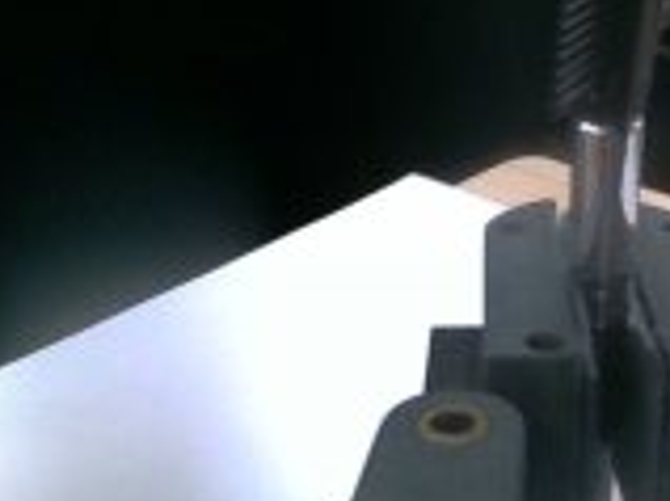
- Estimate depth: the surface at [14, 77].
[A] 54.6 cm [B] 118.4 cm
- B
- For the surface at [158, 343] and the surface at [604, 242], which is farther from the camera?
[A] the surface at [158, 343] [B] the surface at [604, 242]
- A
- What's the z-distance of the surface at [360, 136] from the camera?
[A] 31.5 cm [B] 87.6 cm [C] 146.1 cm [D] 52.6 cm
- C
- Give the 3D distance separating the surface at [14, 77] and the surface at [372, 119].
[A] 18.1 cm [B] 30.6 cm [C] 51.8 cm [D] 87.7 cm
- C
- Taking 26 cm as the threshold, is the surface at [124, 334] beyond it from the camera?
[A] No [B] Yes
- B
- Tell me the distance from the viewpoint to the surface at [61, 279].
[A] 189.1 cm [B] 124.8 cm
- B
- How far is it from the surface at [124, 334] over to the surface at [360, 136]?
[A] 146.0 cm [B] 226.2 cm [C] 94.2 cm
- C
